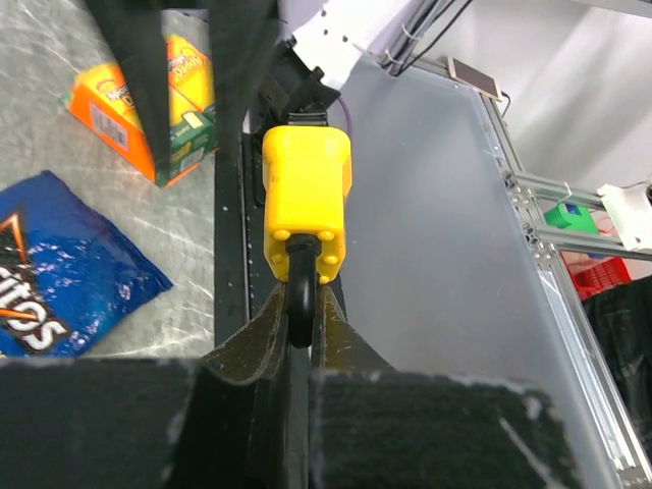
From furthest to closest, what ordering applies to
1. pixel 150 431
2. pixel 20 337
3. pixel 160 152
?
pixel 20 337, pixel 160 152, pixel 150 431

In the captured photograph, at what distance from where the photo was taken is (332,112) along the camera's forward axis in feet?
2.10

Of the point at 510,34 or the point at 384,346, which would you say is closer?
the point at 384,346

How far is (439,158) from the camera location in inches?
27.82

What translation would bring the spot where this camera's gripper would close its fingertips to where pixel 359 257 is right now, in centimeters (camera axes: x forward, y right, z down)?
(37.9, 5.1, -0.4)

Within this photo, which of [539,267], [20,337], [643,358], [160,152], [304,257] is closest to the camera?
[304,257]

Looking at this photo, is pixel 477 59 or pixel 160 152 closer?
pixel 160 152

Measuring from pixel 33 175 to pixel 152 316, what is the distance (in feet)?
0.63

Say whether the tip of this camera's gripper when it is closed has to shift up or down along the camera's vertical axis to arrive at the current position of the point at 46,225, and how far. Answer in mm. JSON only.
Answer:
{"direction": "up", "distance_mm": 37}

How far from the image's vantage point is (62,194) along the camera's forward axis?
0.38 metres

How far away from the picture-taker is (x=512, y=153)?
822 millimetres

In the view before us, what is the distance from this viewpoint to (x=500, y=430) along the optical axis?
1.27 inches

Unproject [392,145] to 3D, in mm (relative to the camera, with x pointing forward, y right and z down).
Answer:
(667, 114, -170)

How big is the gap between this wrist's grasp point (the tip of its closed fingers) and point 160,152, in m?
0.09

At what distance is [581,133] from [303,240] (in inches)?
53.60

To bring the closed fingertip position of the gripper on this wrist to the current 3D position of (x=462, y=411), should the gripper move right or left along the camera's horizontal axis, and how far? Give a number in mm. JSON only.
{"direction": "right", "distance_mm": 17}

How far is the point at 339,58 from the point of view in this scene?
411 mm

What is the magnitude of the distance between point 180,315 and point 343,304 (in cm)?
18.7

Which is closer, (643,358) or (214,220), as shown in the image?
(214,220)

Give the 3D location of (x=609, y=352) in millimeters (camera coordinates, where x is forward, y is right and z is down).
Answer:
(811, 586, 218)

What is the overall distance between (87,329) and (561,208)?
82.1 cm

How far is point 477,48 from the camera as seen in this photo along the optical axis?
896mm

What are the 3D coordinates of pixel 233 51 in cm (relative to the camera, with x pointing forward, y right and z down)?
(14.2, -3.3, -7.0)

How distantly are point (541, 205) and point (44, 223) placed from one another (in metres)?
0.81

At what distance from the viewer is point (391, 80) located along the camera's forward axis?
29.78 inches

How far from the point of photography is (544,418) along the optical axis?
0.03 metres

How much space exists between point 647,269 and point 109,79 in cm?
221.8
